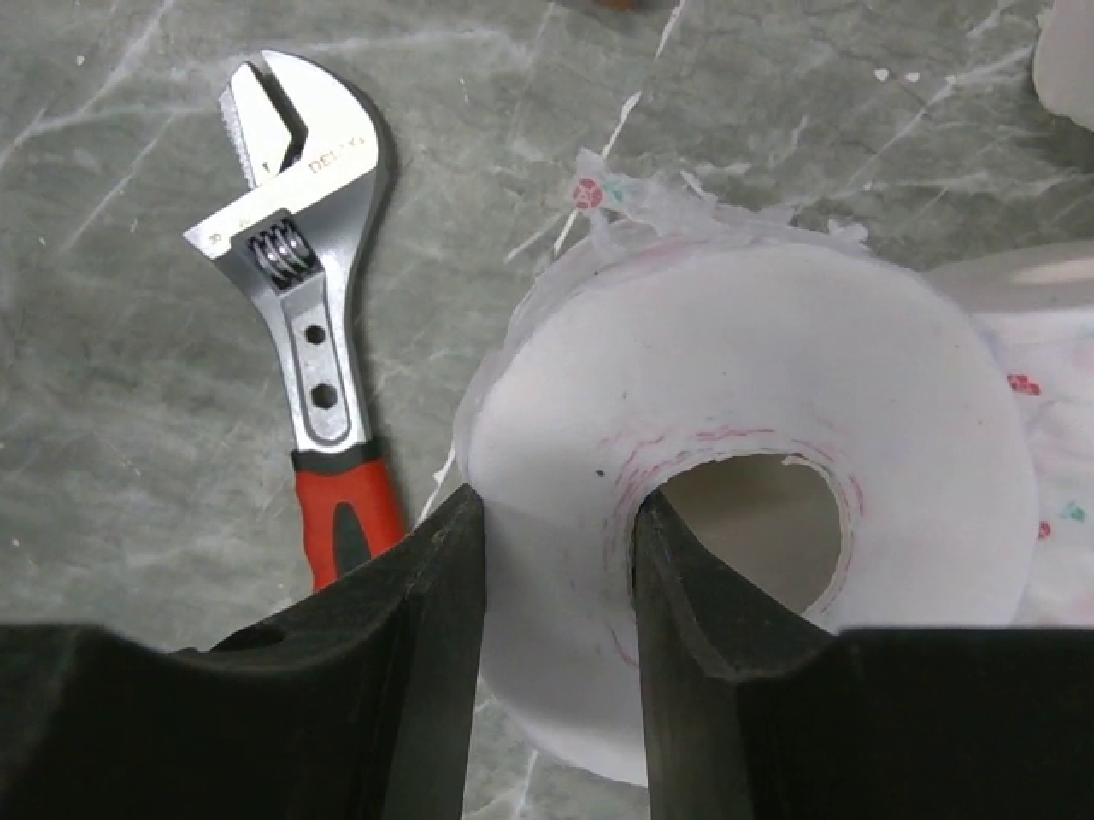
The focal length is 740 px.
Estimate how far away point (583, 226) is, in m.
0.249
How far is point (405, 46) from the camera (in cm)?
23.2
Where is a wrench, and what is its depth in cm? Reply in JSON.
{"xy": [286, 238], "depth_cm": 23.1}
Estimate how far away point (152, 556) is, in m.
0.266
